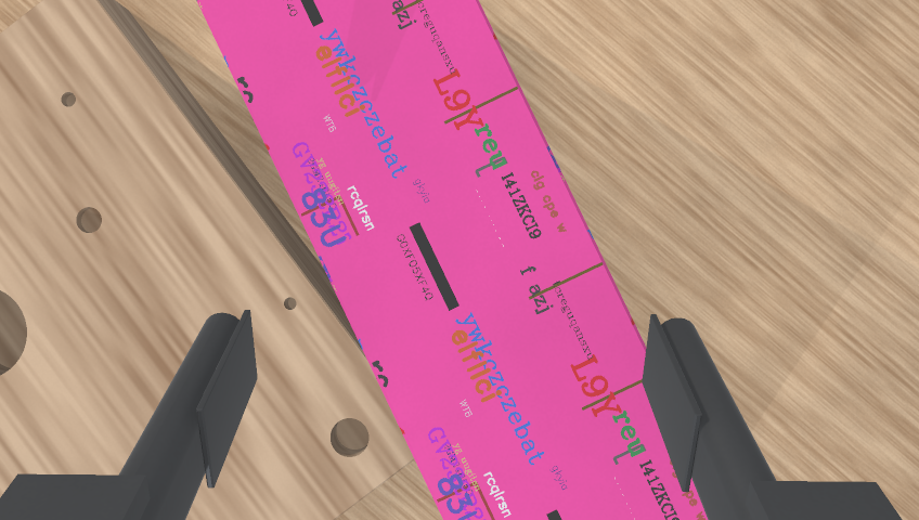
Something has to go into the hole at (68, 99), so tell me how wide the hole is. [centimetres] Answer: 0.5
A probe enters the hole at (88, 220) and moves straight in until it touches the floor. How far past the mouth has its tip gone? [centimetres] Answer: 0.4
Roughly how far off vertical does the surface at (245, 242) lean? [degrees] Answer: 90
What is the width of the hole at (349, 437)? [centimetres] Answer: 1.3
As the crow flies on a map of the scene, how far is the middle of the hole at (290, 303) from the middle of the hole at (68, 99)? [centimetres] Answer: 10.4
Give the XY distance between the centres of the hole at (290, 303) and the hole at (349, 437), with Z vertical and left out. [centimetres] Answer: 5.0
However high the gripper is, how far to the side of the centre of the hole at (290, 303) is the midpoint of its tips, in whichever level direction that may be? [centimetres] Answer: 5.9
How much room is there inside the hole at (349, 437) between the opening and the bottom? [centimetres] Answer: 1.1
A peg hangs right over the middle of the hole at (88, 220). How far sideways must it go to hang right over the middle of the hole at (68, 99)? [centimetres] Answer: 4.2
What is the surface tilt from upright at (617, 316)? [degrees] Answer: 90
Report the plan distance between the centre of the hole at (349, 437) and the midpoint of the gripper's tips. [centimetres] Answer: 5.6
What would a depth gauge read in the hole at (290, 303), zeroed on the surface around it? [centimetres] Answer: 0.6
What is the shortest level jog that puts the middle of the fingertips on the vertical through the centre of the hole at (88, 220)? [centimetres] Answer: 13.2
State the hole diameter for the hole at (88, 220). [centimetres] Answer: 0.9
